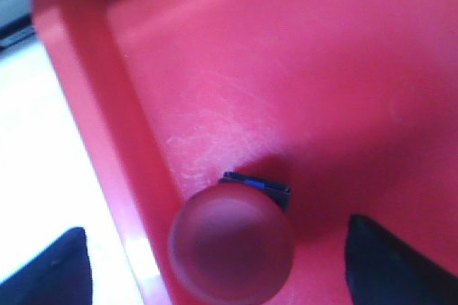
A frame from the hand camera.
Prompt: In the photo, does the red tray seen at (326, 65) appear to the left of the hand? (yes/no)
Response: no

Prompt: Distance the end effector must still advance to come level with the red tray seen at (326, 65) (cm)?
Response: 8.3

